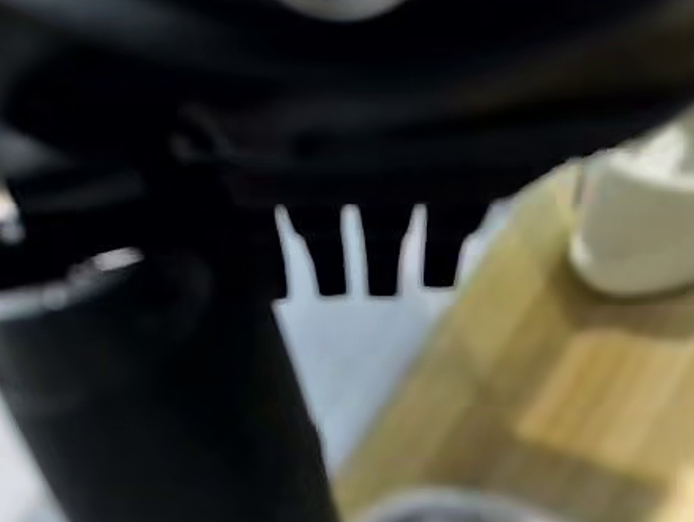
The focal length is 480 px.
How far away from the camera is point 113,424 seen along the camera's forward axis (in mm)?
64

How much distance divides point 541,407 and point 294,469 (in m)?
0.206

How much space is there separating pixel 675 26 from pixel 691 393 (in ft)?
0.521

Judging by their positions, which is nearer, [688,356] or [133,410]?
[133,410]

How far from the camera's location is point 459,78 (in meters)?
0.049

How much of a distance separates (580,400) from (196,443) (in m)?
0.207

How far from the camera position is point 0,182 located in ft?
0.201

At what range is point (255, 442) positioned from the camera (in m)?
0.072

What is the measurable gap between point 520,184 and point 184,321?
0.049 m

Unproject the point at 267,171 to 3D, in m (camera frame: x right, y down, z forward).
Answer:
(-0.010, -0.011, 0.061)

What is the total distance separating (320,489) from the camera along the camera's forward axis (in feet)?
0.283

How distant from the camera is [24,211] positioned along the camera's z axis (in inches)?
2.48

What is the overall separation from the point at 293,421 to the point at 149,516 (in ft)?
0.081

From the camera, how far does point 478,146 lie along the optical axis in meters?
0.058

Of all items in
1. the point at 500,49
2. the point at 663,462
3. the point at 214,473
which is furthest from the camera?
the point at 663,462

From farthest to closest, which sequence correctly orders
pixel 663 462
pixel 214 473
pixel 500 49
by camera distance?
1. pixel 663 462
2. pixel 214 473
3. pixel 500 49

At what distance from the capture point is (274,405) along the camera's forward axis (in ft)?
0.245

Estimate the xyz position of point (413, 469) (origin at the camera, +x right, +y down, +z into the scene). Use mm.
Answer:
(39, 124, 271)

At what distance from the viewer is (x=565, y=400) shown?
230 millimetres

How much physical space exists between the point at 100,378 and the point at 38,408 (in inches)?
0.40

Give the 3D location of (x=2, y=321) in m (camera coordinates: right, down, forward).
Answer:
(-0.041, 0.007, 0.058)

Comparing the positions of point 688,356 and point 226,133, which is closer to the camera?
point 226,133

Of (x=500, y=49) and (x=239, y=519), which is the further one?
(x=239, y=519)
